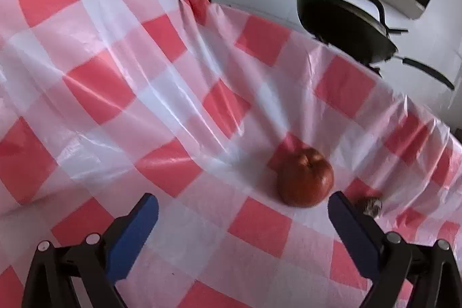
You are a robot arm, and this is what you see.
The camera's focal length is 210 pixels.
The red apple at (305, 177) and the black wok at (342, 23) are 37.6 cm apart.
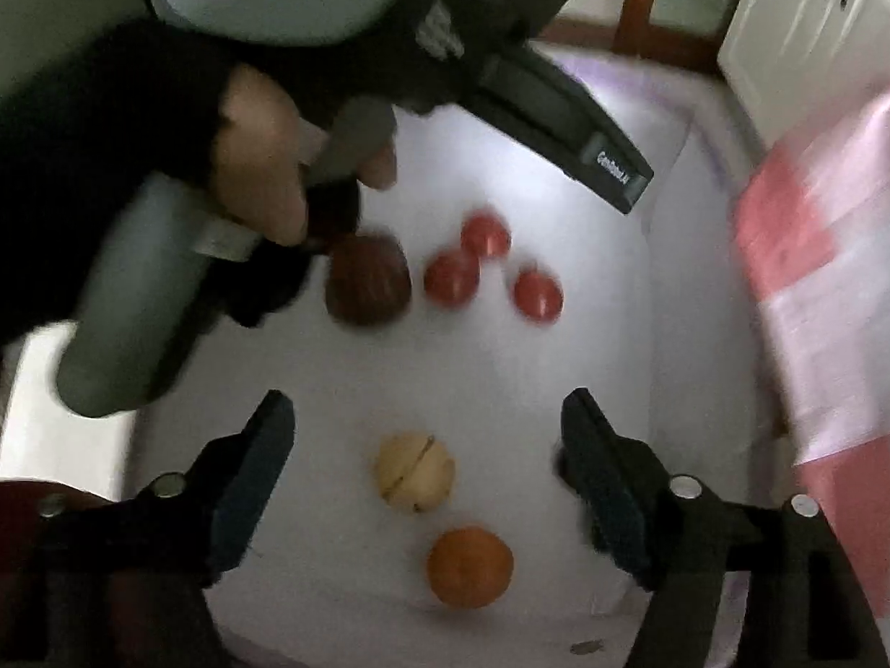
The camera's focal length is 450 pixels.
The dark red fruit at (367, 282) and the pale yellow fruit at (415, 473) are 11.5 cm apart.
